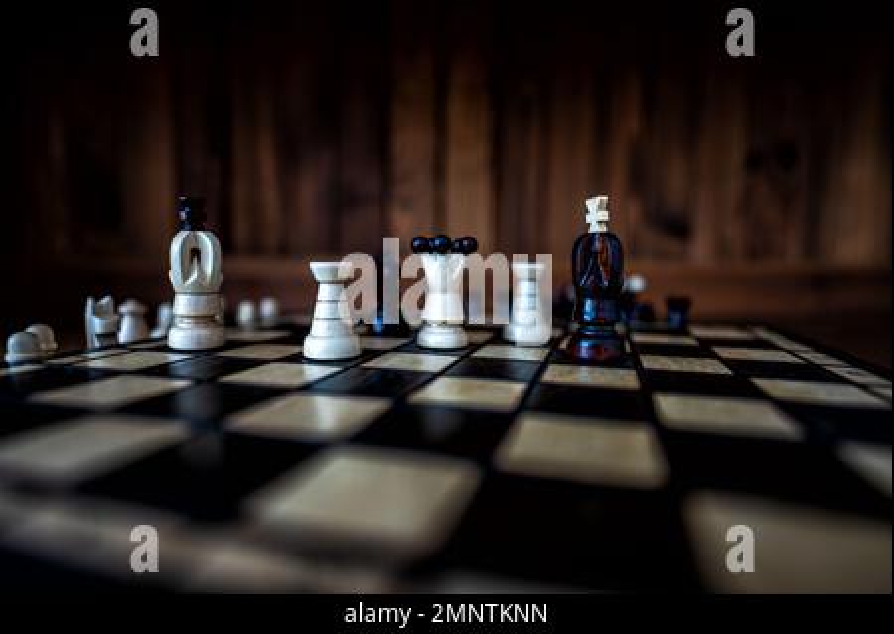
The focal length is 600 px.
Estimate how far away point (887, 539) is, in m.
0.143
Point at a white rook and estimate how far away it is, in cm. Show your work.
Position in the image: (332, 315)
Opposite edges: (330, 358), (332, 263)
Apparent size = √((332 − 330)² + (358 − 263)²) = 95 px
Physical size ≈ 4.8 cm
Distance = focal length × physical size ÷ apparent size = 600 × 4.8 ÷ 95 = 30.3 cm
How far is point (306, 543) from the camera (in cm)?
13.9
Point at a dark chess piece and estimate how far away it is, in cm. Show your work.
Position in the image: (596, 289)
Opposite edges: (596, 362), (598, 197)
Apparent size = √((598 − 596)² + (362 − 197)²) = 165 px
Physical size ≈ 8.3 cm
Distance = focal length × physical size ÷ apparent size = 600 × 8.3 ÷ 165 = 30.2 cm
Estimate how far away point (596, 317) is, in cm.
30.3
